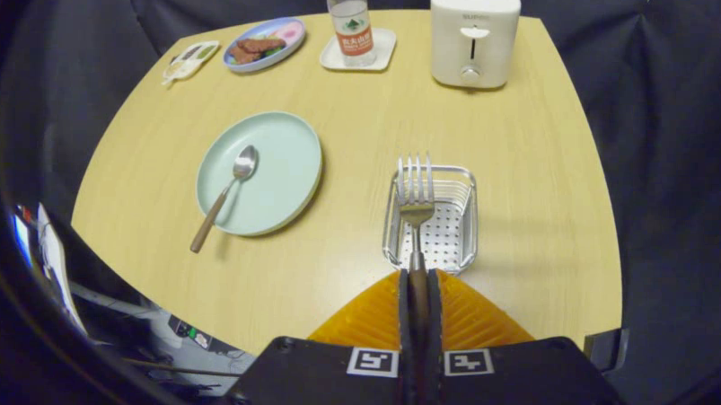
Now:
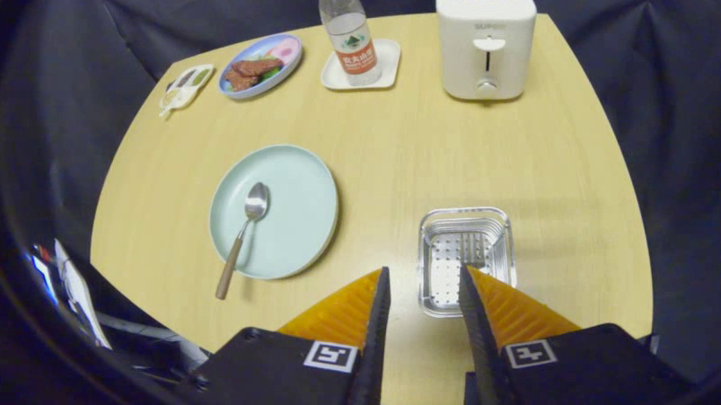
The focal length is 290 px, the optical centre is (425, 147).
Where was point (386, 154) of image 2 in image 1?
[371, 129]
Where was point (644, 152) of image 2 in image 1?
[625, 158]
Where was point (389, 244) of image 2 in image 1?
[364, 210]
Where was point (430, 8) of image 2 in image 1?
[427, 2]
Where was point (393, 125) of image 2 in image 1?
[381, 104]
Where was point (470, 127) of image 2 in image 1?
[452, 111]
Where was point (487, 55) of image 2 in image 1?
[473, 43]
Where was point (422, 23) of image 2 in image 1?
[419, 17]
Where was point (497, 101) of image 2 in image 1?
[481, 89]
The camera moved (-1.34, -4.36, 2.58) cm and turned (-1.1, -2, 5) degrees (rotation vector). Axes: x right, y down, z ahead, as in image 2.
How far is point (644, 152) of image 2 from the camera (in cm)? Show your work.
Match in image 1: (625, 158)
Lens distortion: too large to triangulate
Depth by eye ≈ 65.2 cm
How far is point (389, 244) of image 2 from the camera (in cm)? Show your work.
Match in image 1: (364, 210)
Lens distortion: too large to triangulate
Depth by eye ≈ 31.5 cm
